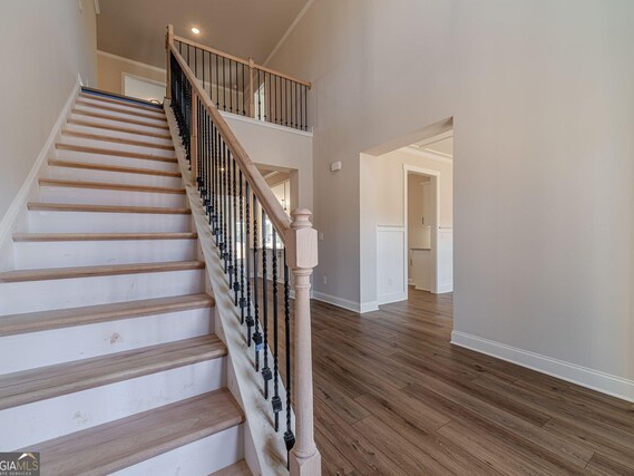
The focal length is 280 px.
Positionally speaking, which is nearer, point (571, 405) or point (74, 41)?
point (571, 405)

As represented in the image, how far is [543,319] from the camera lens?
2.09 m

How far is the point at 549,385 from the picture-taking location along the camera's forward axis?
1.92 m

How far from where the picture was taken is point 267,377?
117cm

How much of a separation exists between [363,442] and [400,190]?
3.78 meters

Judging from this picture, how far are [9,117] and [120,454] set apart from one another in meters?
1.78

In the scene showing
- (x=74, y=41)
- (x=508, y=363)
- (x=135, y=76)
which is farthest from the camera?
(x=135, y=76)

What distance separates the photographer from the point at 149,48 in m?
6.11

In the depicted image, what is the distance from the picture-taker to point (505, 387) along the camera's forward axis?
1902 mm

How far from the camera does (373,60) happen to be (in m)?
3.51

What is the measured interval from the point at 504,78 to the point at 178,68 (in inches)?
128

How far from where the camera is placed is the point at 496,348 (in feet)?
7.74

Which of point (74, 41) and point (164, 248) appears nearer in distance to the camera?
point (164, 248)

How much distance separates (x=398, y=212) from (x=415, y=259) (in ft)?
5.37

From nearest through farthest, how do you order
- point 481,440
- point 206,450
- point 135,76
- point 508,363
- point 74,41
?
1. point 206,450
2. point 481,440
3. point 508,363
4. point 74,41
5. point 135,76

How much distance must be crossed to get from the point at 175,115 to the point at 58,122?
46.7 inches

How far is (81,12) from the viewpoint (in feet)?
12.8

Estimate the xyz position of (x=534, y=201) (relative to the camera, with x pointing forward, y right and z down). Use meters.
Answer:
(2.15, 1.68, -0.28)

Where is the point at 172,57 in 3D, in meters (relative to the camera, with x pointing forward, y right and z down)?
(3.64, -1.81, -2.27)

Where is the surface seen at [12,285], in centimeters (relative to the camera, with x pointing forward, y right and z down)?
(130, -134, 21)

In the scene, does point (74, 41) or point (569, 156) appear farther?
point (74, 41)

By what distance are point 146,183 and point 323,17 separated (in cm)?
396

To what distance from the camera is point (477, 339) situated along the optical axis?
98.3 inches
